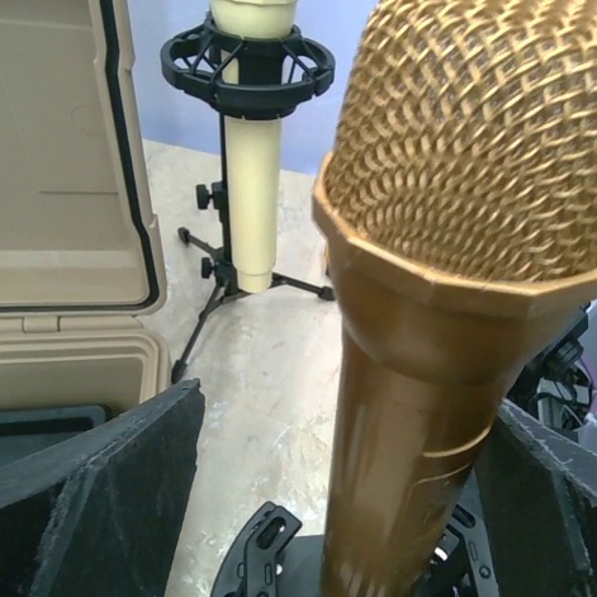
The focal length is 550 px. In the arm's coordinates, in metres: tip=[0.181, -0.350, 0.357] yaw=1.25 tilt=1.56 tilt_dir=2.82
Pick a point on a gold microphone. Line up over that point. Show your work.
Gold microphone: pixel (478, 176)
Where the gripper would land: below the image
Gap right in the image: about 0.011 m
Gap up in the image: about -0.023 m, ignoring height (the point only appears above the landing spot because of the viewpoint)
Image right, in the arm's axes = (cos(yaw), sin(yaw)) = (cos(1.25), sin(1.25)) = (0.315, 0.949)
Image up, in the arm's axes = (-sin(yaw), cos(yaw)) = (-0.949, 0.315)
Move = gap right * image right + gap up * image up = 0.011 * (0.315, 0.949) + (-0.023) * (-0.949, 0.315) = (0.025, 0.003) m
Target = tip + move = (0.181, -0.350) + (0.025, 0.003) = (0.206, -0.347) m
Length of the move = sqrt(0.025^2 + 0.003^2) = 0.025 m
Lined up before moving (within 0.02 m)? 0.025 >= 0.02, so no
